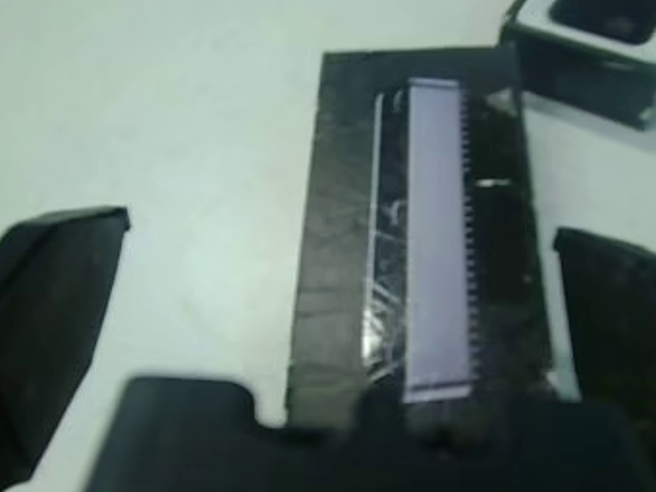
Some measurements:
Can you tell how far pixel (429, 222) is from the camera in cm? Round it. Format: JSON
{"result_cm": 13}
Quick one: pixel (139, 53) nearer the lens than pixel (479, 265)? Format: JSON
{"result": false}
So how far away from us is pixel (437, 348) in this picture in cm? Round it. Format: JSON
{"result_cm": 12}
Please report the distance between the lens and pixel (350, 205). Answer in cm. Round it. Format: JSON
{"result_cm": 14}
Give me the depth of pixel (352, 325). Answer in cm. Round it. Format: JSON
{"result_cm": 12}
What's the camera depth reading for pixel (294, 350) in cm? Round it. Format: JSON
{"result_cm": 12}
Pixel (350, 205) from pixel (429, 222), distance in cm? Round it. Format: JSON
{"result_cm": 2}
